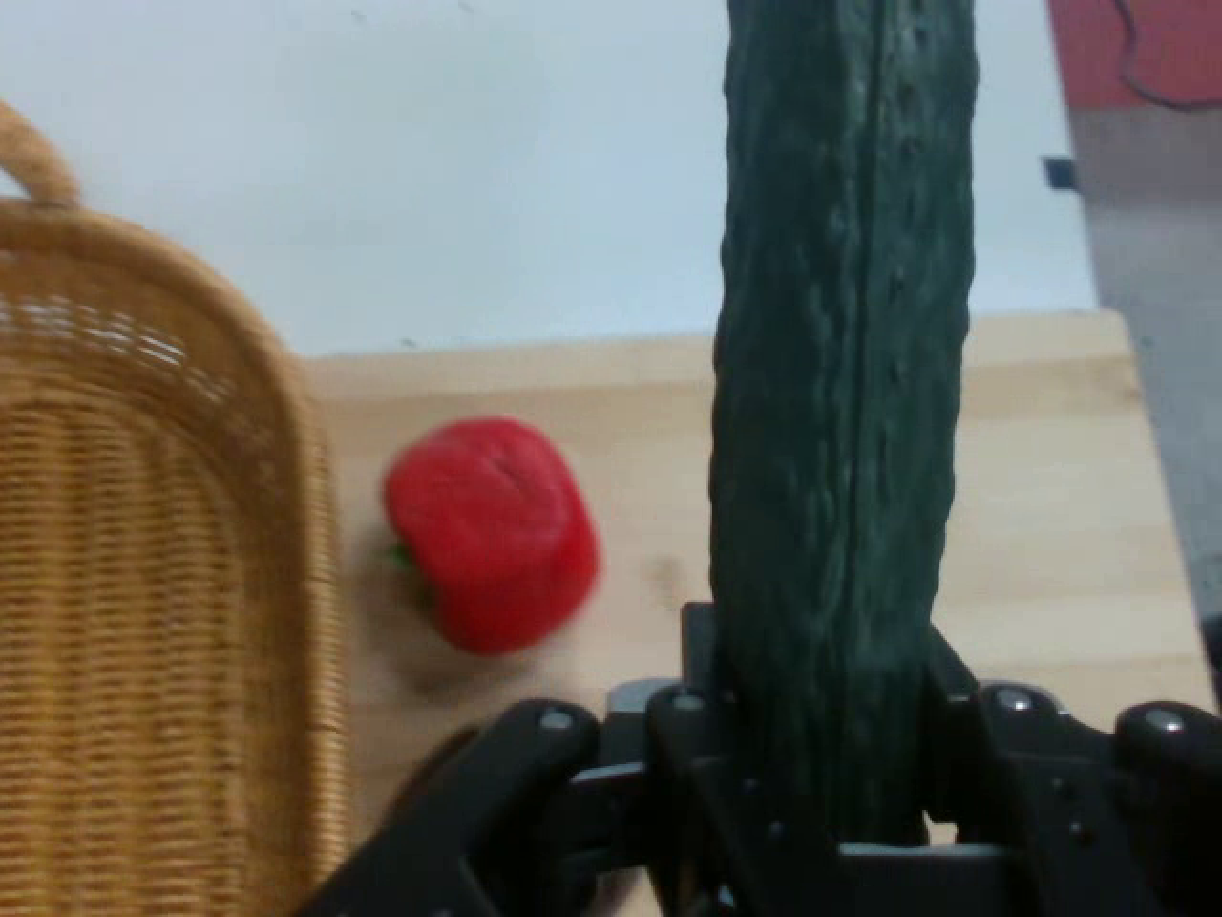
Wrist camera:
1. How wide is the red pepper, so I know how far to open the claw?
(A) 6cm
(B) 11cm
(A)
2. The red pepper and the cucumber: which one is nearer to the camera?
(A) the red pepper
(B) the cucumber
(B)
